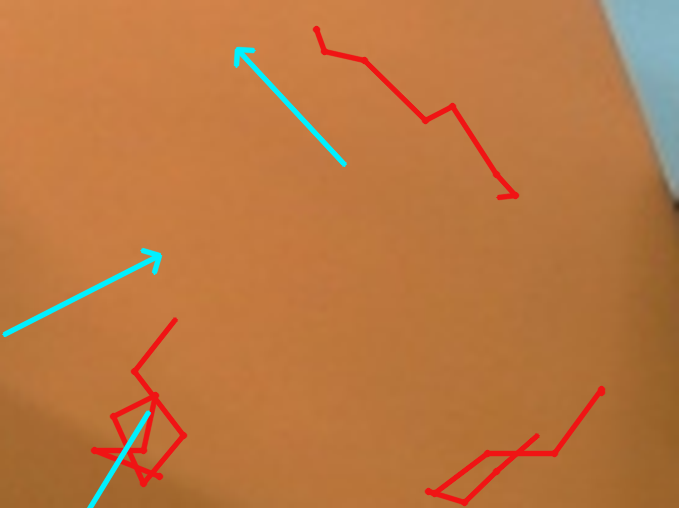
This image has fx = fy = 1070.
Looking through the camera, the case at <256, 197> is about 0.086 metres away.
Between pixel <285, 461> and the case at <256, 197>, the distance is 0.022 metres.
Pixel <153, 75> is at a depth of 0.090 metres.
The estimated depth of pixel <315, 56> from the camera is 0.093 metres.
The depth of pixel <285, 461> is 0.076 metres.
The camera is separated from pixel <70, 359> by 0.078 metres.
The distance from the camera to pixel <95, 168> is 0.085 metres.
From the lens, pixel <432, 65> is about 0.094 metres away.
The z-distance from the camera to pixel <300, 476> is 0.075 metres.
